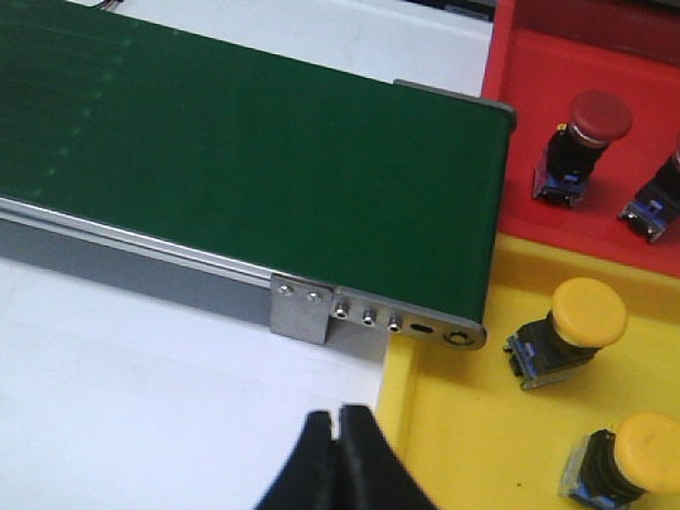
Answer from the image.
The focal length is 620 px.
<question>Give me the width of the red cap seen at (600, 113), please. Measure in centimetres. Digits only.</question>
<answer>4</answer>
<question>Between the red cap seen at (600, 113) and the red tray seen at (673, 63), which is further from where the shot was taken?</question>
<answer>red tray</answer>
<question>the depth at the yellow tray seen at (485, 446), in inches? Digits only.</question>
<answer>14</answer>
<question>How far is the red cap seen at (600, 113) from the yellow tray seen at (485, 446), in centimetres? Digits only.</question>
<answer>21</answer>
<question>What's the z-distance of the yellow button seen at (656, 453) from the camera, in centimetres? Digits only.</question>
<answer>28</answer>
